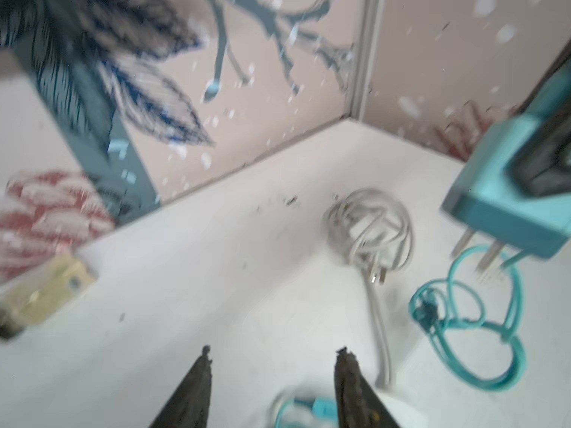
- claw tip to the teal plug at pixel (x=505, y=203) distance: 0.112 meters
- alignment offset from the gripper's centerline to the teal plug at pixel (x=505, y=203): 0.096 meters right / 0.047 meters up
